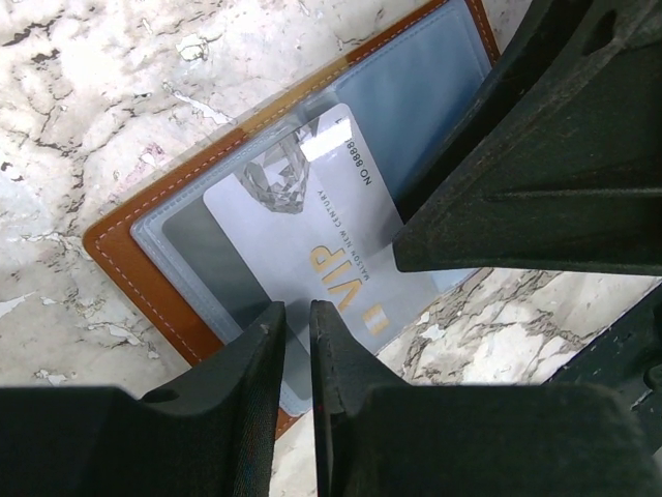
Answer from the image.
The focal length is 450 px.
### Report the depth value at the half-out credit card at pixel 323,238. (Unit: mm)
147 millimetres

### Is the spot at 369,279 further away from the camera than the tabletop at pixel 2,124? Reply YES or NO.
YES

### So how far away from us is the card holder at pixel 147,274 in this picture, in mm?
134 millimetres

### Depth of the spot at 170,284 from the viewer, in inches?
5.4 inches

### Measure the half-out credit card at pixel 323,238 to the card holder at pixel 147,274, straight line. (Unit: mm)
56 millimetres

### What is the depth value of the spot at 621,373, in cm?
27.1 centimetres

